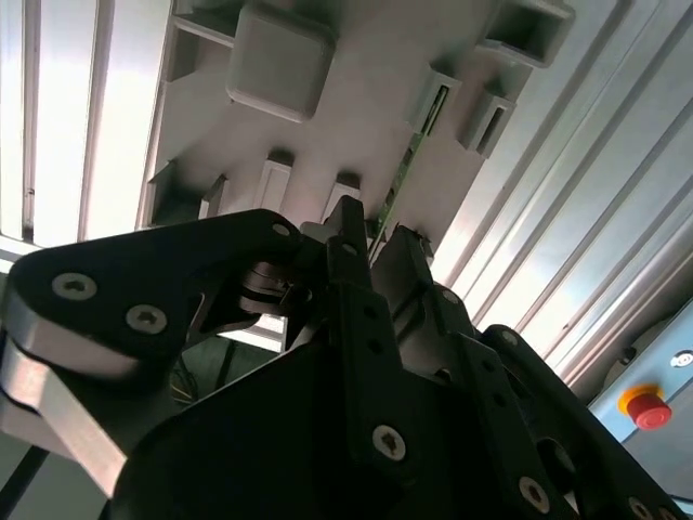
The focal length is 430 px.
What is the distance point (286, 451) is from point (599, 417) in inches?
15.60

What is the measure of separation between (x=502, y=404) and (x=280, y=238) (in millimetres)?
66

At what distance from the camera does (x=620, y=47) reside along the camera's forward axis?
0.257m

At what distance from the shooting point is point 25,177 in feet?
0.983

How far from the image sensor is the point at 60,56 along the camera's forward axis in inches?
10.17

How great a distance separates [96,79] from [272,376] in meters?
0.271

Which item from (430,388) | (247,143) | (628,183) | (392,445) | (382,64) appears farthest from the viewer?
(628,183)

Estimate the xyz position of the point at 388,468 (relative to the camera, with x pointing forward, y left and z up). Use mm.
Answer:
(61, -6, -30)

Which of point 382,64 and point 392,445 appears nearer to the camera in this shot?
point 392,445

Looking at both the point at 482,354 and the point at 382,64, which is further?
the point at 382,64

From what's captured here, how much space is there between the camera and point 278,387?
0.075 m

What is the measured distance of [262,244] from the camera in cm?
10.5

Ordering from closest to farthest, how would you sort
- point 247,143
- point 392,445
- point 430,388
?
1. point 392,445
2. point 430,388
3. point 247,143

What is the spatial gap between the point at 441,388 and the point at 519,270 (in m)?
0.275

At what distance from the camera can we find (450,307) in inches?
4.77

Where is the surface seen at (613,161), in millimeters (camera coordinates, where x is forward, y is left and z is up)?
(293, -185, 65)

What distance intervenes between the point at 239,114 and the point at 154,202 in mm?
76

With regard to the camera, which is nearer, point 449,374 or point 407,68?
point 449,374

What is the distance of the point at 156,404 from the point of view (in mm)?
70

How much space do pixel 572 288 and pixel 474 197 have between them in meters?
0.122

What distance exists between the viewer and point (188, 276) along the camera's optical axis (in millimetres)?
85

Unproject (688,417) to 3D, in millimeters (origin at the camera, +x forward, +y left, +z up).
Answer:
(380, -307, -144)

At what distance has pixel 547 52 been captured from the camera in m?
0.223
